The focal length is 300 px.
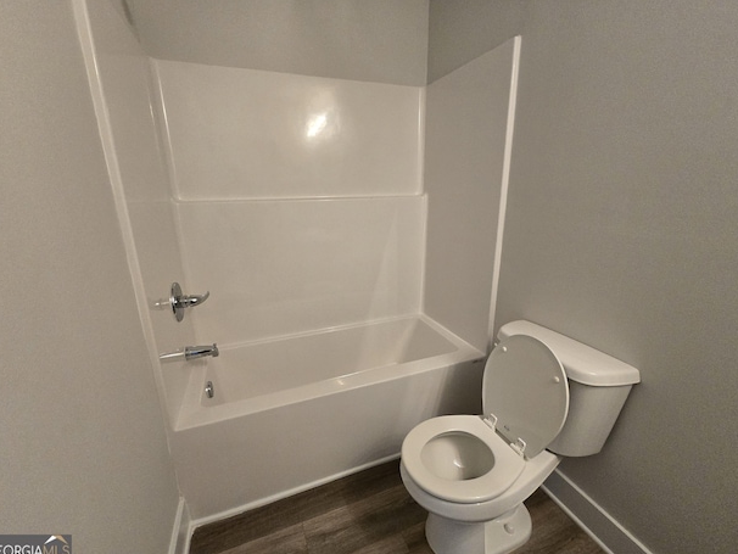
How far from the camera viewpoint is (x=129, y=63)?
1.09 metres

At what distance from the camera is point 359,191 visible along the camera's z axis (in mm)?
1893

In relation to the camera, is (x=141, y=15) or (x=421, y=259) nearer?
(x=141, y=15)

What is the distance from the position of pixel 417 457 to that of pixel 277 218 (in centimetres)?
135

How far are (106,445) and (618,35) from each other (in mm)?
1740

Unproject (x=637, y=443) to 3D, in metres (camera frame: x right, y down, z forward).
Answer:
(0.88, 0.55, 1.00)

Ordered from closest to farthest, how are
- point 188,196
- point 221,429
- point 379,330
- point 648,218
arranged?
1. point 648,218
2. point 221,429
3. point 188,196
4. point 379,330

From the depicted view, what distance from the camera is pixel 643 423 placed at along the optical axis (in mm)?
972

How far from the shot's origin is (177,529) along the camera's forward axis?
1.10 metres

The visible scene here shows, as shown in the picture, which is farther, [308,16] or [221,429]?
[308,16]

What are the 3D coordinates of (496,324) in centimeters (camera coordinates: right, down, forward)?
(64, 24, 152)

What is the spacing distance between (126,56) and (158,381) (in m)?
1.13

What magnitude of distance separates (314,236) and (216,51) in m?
1.02

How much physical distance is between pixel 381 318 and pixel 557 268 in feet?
3.87

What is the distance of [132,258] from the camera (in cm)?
93

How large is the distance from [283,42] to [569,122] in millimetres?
1437

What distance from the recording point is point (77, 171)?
678 millimetres

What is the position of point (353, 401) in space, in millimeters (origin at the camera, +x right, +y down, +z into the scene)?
(-64, 538, 1333)

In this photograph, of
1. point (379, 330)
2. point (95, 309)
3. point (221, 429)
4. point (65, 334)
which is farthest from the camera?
point (379, 330)

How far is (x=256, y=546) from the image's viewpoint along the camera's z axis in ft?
3.88

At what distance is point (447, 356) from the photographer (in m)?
1.57

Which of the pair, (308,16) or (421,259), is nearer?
(308,16)

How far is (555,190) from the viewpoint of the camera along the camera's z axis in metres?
1.14
